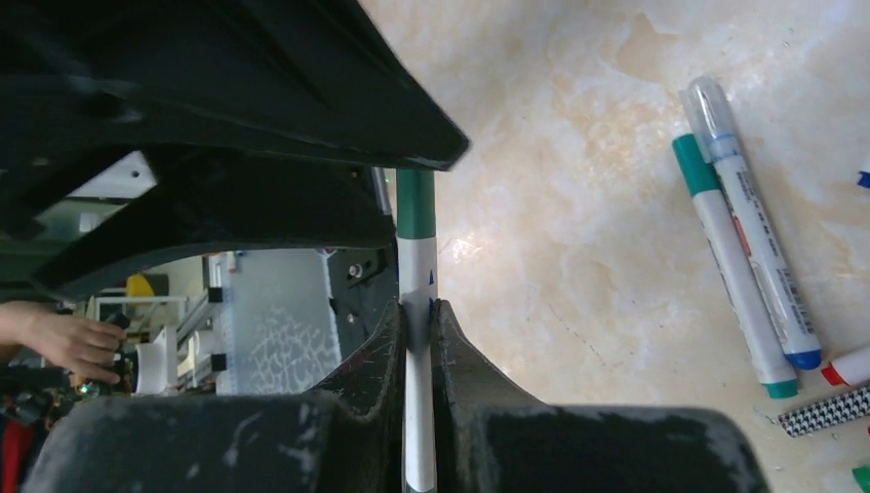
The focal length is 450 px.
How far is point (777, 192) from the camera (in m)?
0.19
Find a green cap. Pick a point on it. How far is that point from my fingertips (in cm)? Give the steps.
Where the fingertips would meet: pixel (423, 311), depth ≈ 14.9 cm
Green cap: pixel (699, 174), depth ≈ 20.5 cm
Forward = object depth - fingertip depth = 20.5 - 14.9 = 5.6 cm
Right of the fingertips ≈ 12.7 cm
Down from the fingertips ≈ -5.6 cm
Straight-line distance = √(forward² + right² + down²) = √(5.6² + 12.7² + (-5.6)²) = 15.0 cm
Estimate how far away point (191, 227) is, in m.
0.15
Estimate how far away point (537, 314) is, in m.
0.28
